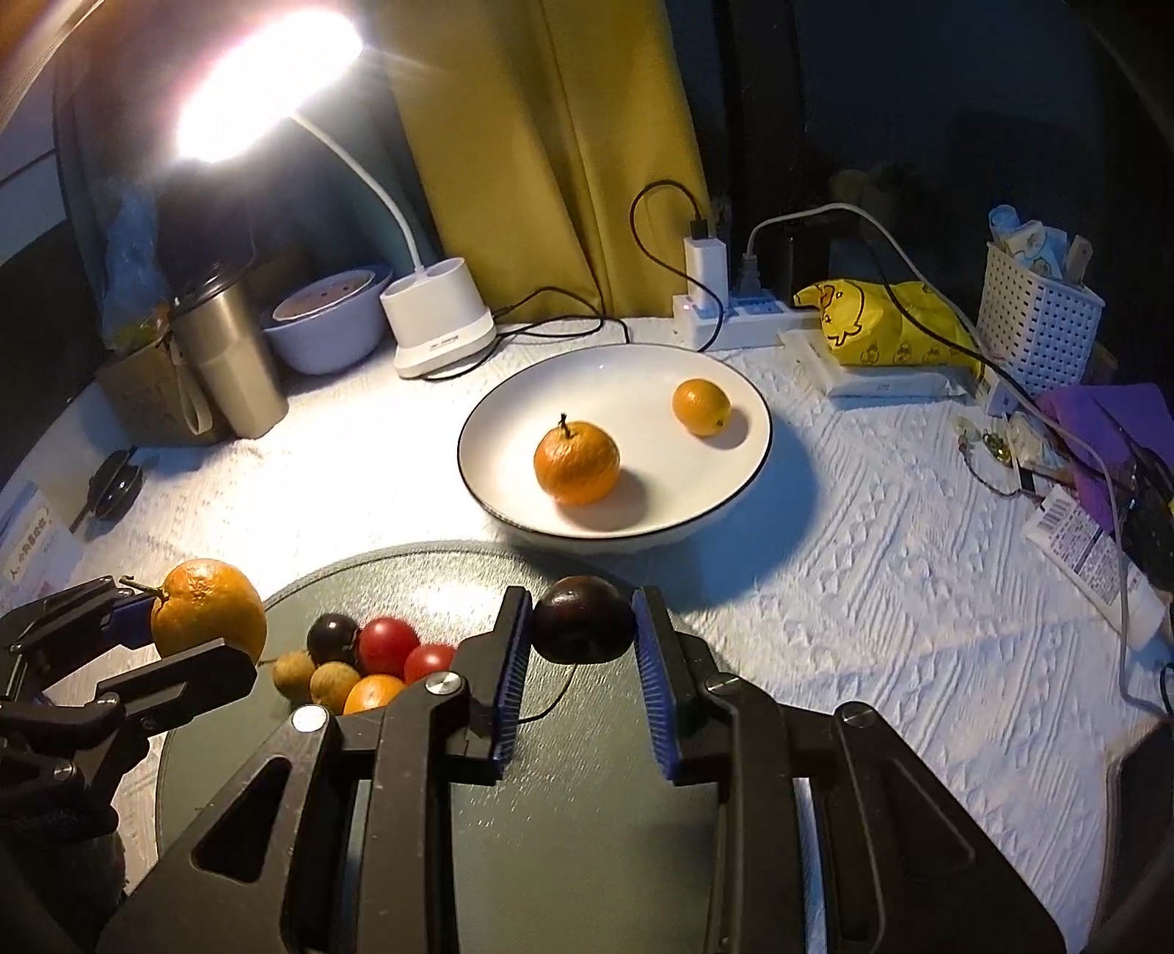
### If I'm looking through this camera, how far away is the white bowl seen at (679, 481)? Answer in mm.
240 mm

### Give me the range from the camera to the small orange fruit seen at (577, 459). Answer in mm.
217 mm

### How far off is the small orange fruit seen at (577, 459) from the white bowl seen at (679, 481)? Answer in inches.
2.4 in

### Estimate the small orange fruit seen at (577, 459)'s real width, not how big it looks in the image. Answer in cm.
4.2 cm

